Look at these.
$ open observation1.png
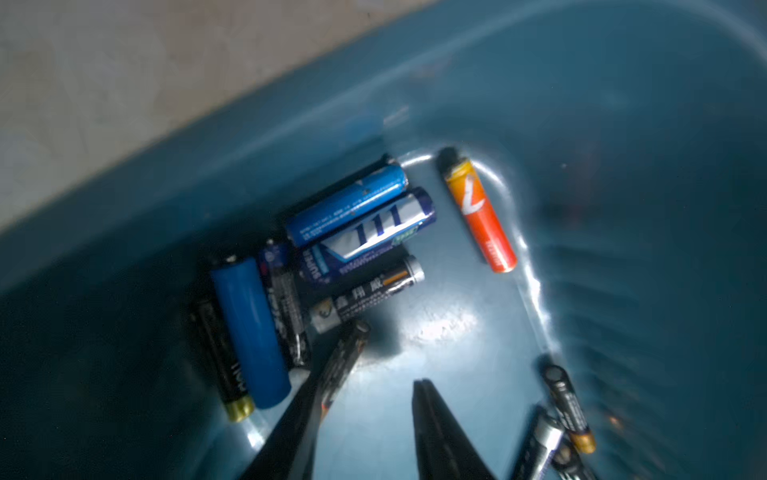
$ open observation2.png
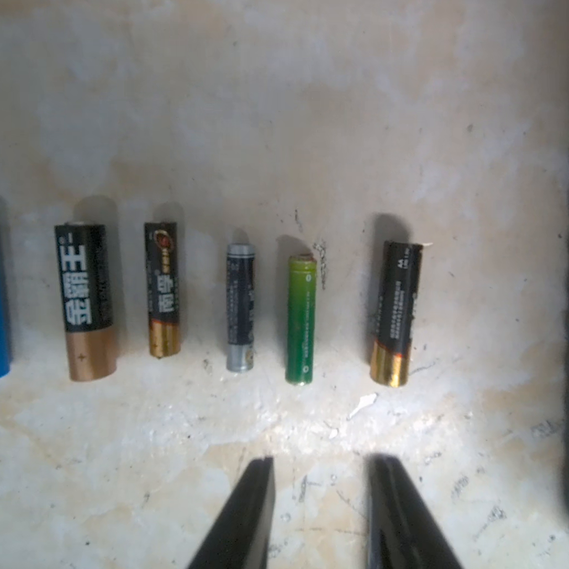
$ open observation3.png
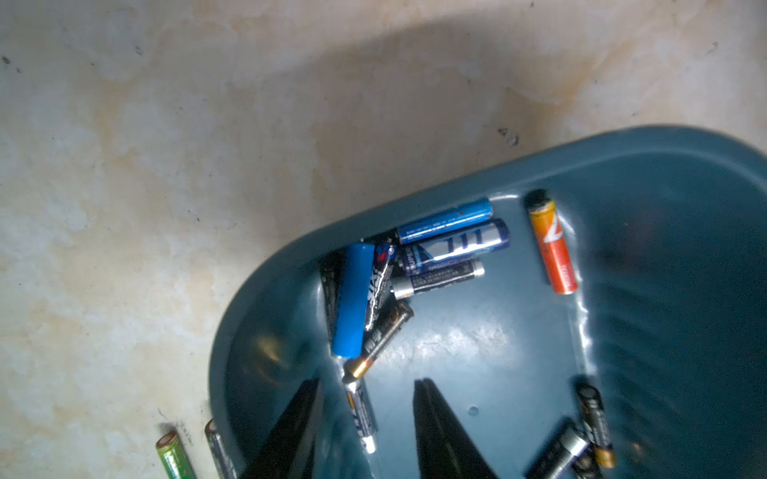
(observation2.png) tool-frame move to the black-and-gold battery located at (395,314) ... 21 mm to the right; 15 mm up; 46 mm forward
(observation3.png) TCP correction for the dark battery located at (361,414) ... 7 mm to the left; 55 mm down
